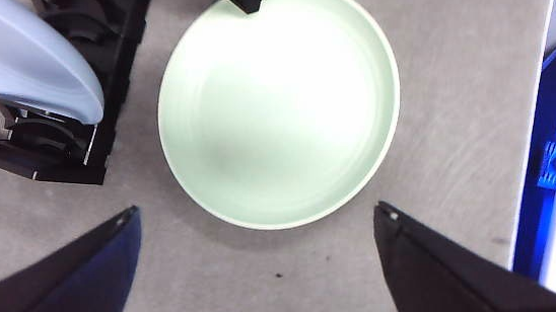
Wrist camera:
the green plate at (278, 102) - width (cm)	20.1
the rack at (114, 35) → the green plate at (278, 102) length (cm)	17.5
viewer distance to the green plate at (278, 102) (cm)	38.4
the rack at (114, 35) distance to camera (cm)	43.7
